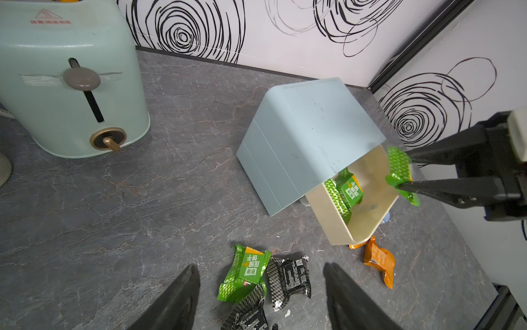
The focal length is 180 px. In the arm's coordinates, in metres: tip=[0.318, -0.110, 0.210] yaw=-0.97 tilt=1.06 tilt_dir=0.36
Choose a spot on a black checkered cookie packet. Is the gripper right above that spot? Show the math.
Black checkered cookie packet: at (288, 274)
Where the gripper would land: (204, 280)
Gap right in the image ≈ 0.126 m
Gap up in the image ≈ 0.008 m
Image right, in the arm's axes = (cos(yaw), sin(yaw)) = (cos(-0.97), sin(-0.97)) = (0.565, -0.825)
Image up, in the arm's axes = (-sin(yaw), cos(yaw)) = (0.825, 0.565)
Move = gap right × image right + gap up × image up = 0.126 × (0.565, -0.825) + 0.008 × (0.825, 0.565) = (0.078, -0.099) m
Goal = tip + move = (0.318, -0.110) + (0.078, -0.099) = (0.396, -0.209) m
Length of the move = √(0.078² + (-0.099)²) = 0.126 m
Lined up (within 0.02 m)? 0.126 ≥ 0.02, so no
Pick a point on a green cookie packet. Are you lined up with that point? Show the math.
Green cookie packet: at (251, 260)
Where the gripper would land: (204, 280)
Gap right in the image ≈ 0.062 m
Gap up in the image ≈ 0.024 m
Image right, in the arm's axes = (cos(yaw), sin(yaw)) = (cos(-0.97), sin(-0.97)) = (0.565, -0.825)
Image up, in the arm's axes = (-sin(yaw), cos(yaw)) = (0.825, 0.565)
Move = gap right × image right + gap up × image up = 0.062 × (0.565, -0.825) + 0.024 × (0.825, 0.565) = (0.055, -0.038) m
Goal = tip + move = (0.318, -0.110) + (0.055, -0.038) = (0.373, -0.148) m
Length of the move = √(0.055² + (-0.038)²) = 0.067 m
Lined up (within 0.02 m)? 0.067 ≥ 0.02, so no
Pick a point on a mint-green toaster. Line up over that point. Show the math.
Mint-green toaster: at (64, 96)
Where the gripper would land: (204, 280)
Gap right in the image ≈ -0.171 m
Gap up in the image ≈ 0.140 m
Image right, in the arm's axes = (cos(yaw), sin(yaw)) = (cos(-0.97), sin(-0.97)) = (0.565, -0.825)
Image up, in the arm's axes = (-sin(yaw), cos(yaw)) = (0.825, 0.565)
Move = gap right × image right + gap up × image up = -0.171 × (0.565, -0.825) + 0.140 × (0.825, 0.565) = (0.019, 0.220) m
Goal = tip + move = (0.318, -0.110) + (0.019, 0.220) = (0.337, 0.110) m
Length of the move = √(0.019² + 0.220²) = 0.221 m
Already lined up (within 0.02 m)? 0.221 ≥ 0.02, so no
